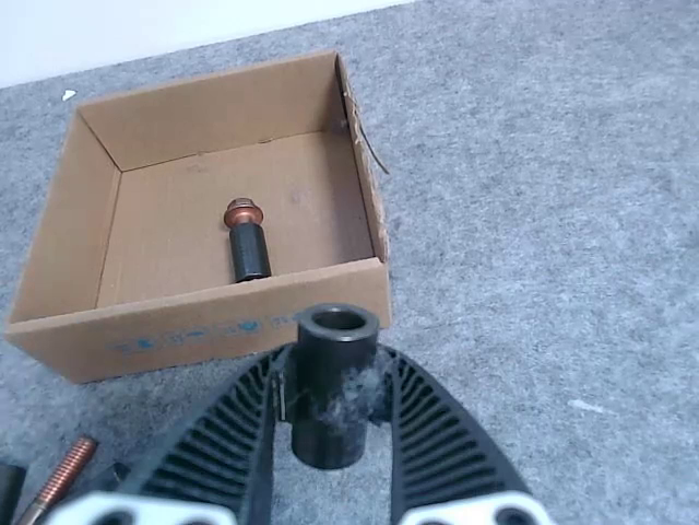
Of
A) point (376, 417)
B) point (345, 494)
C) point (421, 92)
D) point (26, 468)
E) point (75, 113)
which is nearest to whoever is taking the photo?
point (376, 417)

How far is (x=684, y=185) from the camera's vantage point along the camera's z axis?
0.840 ft

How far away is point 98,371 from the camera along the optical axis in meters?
0.22

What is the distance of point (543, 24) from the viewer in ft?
1.16

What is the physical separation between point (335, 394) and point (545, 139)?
23.3 cm

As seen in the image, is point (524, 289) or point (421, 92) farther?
point (421, 92)

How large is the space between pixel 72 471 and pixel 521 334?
0.20 meters

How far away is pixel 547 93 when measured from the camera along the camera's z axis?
1.020 feet

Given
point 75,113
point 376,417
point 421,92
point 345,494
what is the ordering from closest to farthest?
1. point 376,417
2. point 345,494
3. point 75,113
4. point 421,92

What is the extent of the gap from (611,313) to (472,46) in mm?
221

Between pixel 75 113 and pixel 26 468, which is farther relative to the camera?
pixel 75 113

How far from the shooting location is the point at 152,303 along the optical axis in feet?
0.62

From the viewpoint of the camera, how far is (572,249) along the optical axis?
242mm

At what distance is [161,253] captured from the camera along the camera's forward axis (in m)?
0.27

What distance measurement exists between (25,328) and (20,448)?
0.07 m

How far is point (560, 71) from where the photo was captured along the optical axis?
1.055ft

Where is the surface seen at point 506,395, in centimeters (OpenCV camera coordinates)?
(6.0, 5.5, 20.5)

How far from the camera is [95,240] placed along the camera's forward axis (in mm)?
268

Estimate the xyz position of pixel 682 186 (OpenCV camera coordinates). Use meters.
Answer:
(0.165, -0.040, 0.256)

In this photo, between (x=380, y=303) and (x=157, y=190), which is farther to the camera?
(x=157, y=190)

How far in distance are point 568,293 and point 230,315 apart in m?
0.15

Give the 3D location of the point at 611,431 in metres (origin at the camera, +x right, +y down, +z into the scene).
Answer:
(0.097, 0.065, 0.192)

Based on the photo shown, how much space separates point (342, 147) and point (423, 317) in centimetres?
12.6
